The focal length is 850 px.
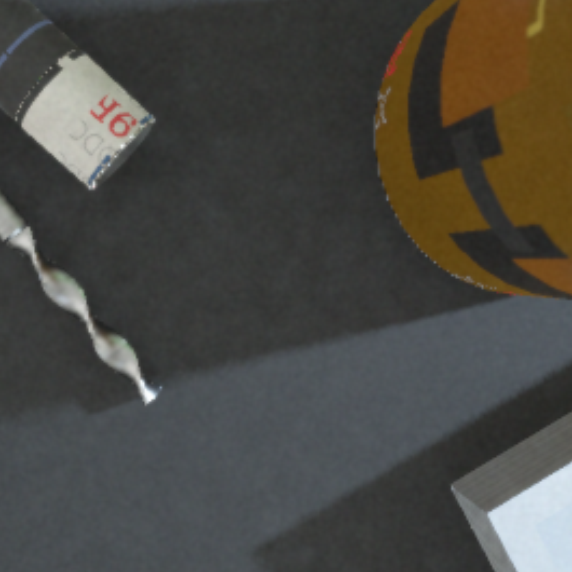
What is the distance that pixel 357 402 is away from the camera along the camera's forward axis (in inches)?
5.71

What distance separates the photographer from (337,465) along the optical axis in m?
0.145

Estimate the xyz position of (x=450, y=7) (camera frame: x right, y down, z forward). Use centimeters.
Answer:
(2.1, -3.5, 11.1)

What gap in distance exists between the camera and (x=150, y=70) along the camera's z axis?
13.9 centimetres

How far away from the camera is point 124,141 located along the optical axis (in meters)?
0.124

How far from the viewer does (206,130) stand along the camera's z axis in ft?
0.460

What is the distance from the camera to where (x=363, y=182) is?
0.144 m

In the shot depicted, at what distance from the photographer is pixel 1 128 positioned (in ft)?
0.445

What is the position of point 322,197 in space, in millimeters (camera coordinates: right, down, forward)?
(6, -15, 143)

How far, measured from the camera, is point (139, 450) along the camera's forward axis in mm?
140

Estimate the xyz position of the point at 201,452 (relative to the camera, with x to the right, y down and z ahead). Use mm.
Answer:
(-14, 28, 141)

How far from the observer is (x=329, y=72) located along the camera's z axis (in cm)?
14.3
